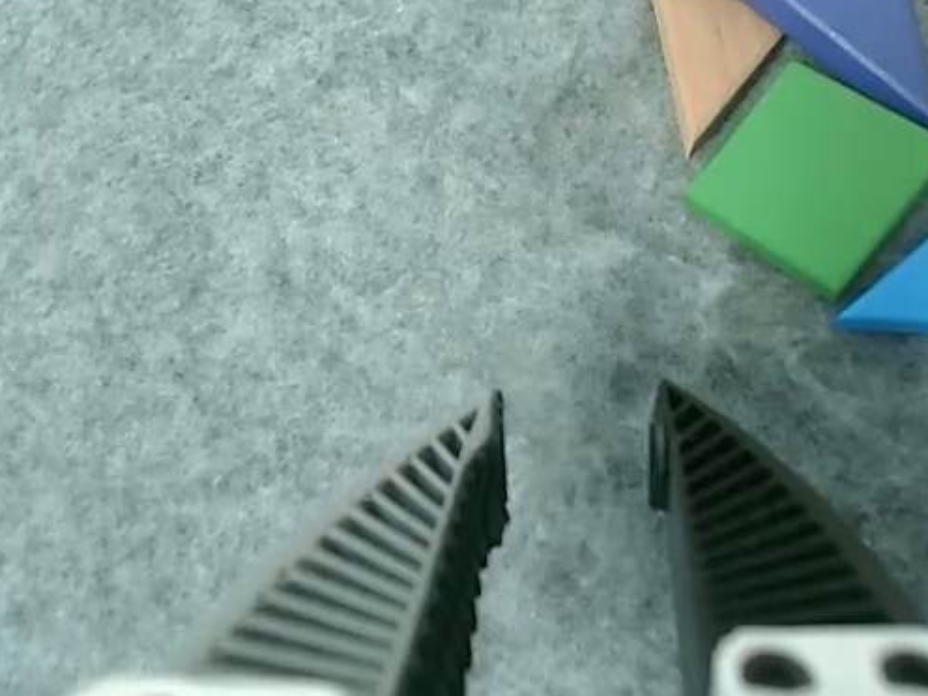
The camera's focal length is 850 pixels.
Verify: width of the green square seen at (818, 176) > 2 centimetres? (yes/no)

yes

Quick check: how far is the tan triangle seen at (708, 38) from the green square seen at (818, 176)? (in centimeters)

A string stretched from the tan triangle seen at (708, 38) to the green square seen at (818, 176) would measure 3.7 centimetres.

